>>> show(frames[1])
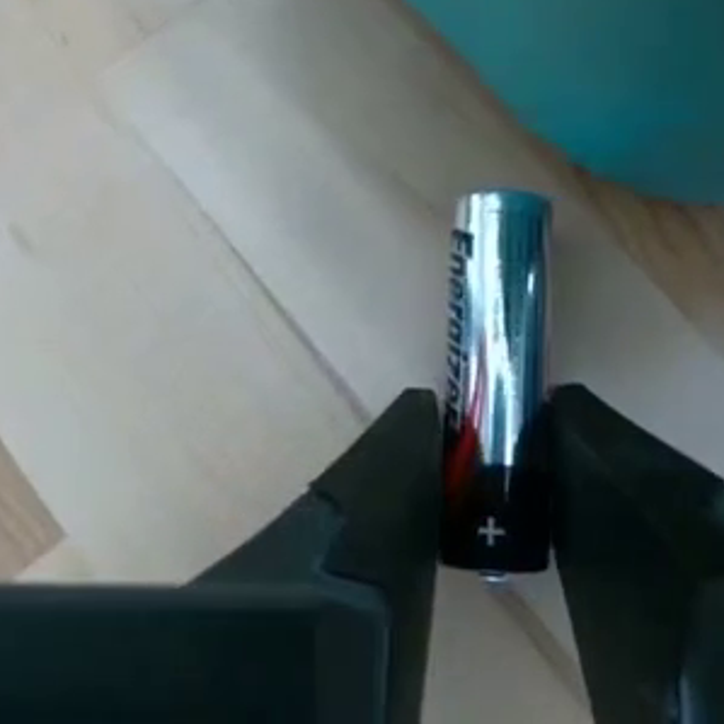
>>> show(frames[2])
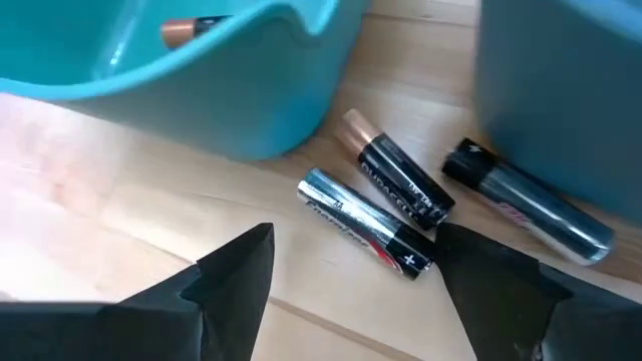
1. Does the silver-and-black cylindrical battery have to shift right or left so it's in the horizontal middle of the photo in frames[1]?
left
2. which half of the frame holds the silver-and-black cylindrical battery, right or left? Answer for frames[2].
right
